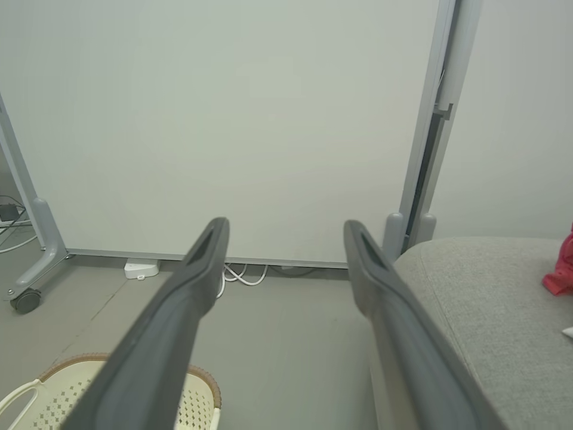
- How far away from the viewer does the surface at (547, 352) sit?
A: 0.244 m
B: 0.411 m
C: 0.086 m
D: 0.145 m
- A
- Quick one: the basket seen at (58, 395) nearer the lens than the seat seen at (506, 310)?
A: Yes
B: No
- B
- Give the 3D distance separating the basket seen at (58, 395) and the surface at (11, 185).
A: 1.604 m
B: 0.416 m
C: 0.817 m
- A
